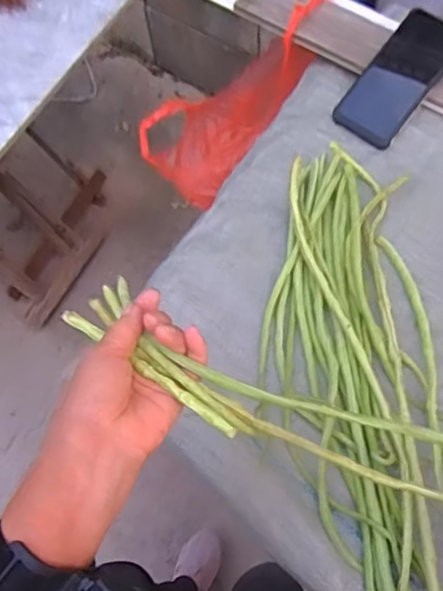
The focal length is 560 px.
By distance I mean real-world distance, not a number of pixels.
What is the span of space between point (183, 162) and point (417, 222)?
466 mm

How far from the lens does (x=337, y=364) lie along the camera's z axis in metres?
0.538

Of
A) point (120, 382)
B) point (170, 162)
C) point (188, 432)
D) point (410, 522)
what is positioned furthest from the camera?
point (170, 162)

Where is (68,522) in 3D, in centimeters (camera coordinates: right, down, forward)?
(-9.2, 13.8, 33.0)

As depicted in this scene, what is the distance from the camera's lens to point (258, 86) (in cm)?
94.6

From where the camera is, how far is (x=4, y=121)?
107.4cm

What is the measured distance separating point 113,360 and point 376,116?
0.471 metres

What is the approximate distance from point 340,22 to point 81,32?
587 millimetres

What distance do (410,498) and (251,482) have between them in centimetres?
14.3

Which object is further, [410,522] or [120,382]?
[410,522]

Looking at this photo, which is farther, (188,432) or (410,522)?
(188,432)

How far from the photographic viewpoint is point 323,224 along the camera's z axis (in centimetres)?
61.9

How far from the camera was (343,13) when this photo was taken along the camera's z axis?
0.796 m

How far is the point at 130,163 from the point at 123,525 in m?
0.978

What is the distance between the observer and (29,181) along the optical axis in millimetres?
1600

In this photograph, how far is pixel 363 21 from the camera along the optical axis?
791mm

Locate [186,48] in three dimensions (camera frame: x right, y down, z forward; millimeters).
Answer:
(-83, -666, 1772)

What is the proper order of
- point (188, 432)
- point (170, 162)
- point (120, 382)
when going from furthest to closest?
point (170, 162) → point (188, 432) → point (120, 382)

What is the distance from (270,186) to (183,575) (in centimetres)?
81.1

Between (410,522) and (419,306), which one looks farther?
(419,306)

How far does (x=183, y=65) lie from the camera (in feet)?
5.938

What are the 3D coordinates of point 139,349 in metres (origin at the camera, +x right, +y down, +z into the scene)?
(-0.058, 0.042, 0.414)

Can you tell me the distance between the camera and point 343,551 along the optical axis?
45.3 centimetres
